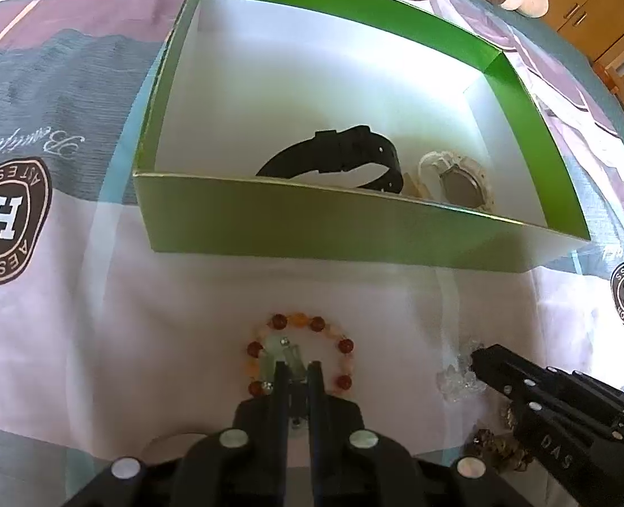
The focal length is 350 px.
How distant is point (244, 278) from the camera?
176mm

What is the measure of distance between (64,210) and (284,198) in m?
0.128

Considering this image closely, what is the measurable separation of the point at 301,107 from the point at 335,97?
1.34 inches

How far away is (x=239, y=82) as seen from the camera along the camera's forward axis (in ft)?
0.748

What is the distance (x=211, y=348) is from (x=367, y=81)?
246 mm

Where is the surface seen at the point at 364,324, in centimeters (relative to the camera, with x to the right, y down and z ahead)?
(2.9, 3.9, 18.9)

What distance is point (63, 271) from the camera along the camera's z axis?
0.475 feet

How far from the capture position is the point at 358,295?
194 millimetres

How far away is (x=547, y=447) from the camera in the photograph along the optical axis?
0.105 meters

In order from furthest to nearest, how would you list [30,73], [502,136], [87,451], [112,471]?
1. [502,136]
2. [30,73]
3. [87,451]
4. [112,471]

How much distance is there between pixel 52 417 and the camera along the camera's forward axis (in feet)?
0.385

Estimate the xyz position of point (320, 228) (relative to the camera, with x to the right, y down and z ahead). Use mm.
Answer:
(4, -11, 156)

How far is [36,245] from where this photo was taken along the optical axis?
14.3cm

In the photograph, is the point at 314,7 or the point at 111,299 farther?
the point at 314,7

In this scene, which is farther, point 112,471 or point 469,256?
point 469,256

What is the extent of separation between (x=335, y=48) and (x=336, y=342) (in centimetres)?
24.4

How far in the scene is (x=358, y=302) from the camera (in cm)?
19.2
